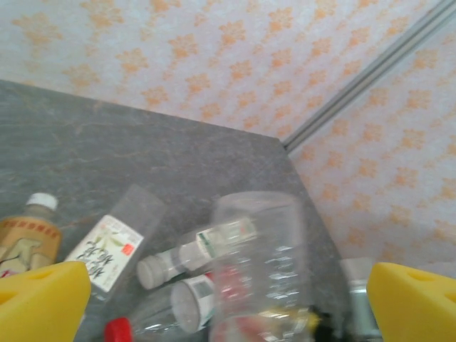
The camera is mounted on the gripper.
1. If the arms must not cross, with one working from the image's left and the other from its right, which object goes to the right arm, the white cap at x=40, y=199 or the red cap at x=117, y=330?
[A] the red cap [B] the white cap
A
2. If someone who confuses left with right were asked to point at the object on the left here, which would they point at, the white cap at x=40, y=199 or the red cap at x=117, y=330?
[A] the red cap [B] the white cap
A
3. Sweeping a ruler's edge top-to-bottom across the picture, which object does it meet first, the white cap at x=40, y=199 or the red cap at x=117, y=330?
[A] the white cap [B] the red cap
A
